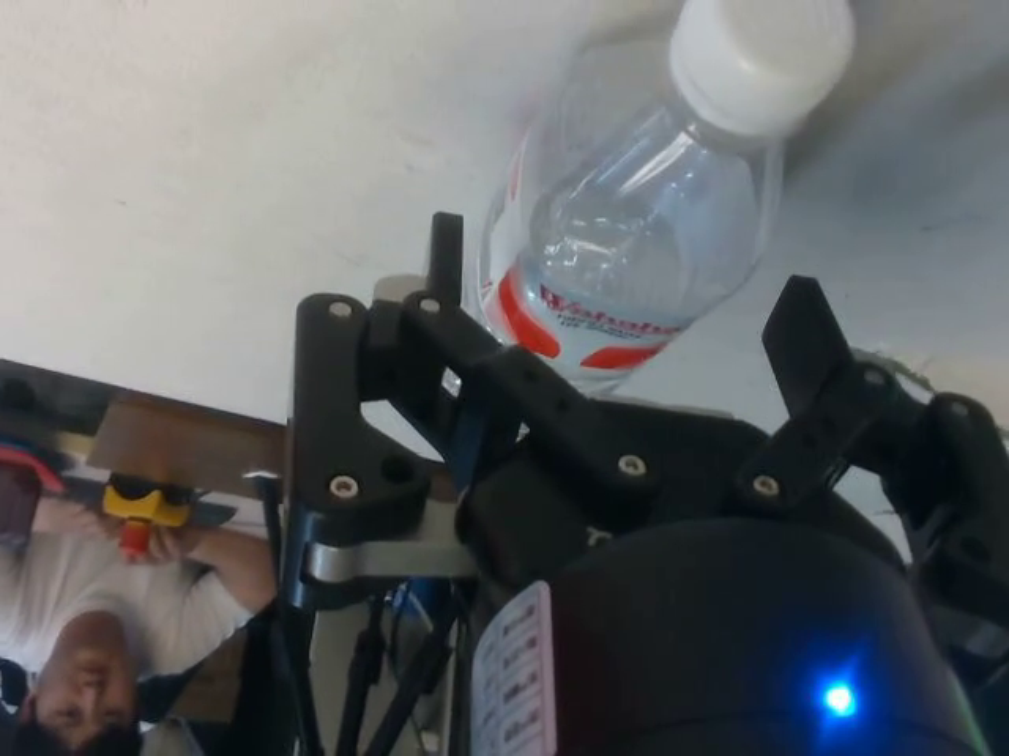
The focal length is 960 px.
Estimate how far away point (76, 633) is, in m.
1.74
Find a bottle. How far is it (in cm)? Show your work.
Position in the image: (631, 222)
Edges: (538, 117), (773, 222)
Span in pixels = √((773 − 538)² + (222 − 117)²) = 257 px
Actual span ≈ 6.4 cm
Distance from the camera = focal length × actual span ÷ span in pixels = 960 × 6.4 ÷ 257 = 23.9 cm
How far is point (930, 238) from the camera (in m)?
0.31
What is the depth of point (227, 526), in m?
1.68
